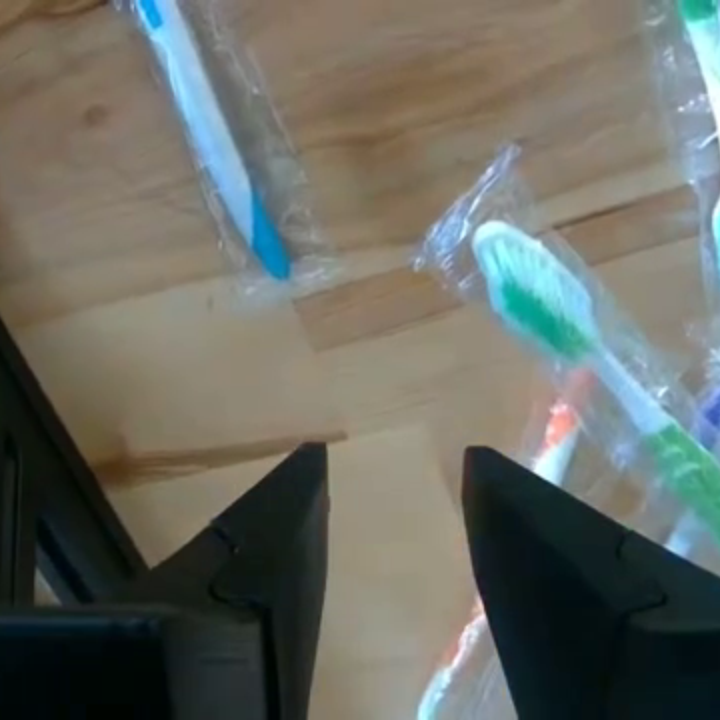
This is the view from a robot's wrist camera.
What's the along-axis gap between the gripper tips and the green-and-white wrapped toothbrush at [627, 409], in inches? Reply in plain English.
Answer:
The green-and-white wrapped toothbrush at [627, 409] lies ahead of the gripper tips, along the gripper axis, by 1.8 inches.
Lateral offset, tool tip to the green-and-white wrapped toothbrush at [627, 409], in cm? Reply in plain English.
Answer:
Seen from the wrist camera, the green-and-white wrapped toothbrush at [627, 409] is offset from the fingertips by 6.0 centimeters to the right.
